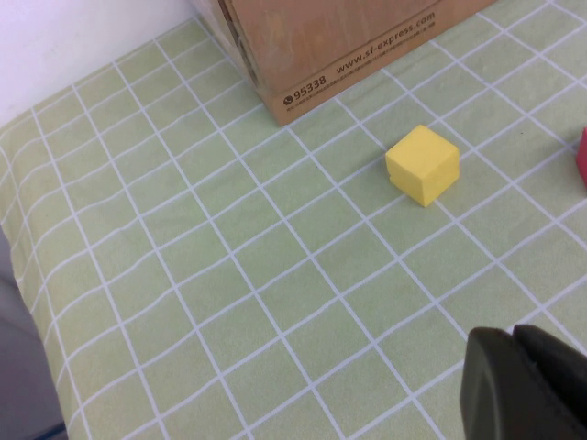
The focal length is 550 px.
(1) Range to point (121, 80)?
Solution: 22.4 in.
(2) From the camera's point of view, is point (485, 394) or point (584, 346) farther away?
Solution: Point (584, 346).
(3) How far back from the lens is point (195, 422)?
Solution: 14.2 in.
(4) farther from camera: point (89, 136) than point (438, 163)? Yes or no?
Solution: Yes.
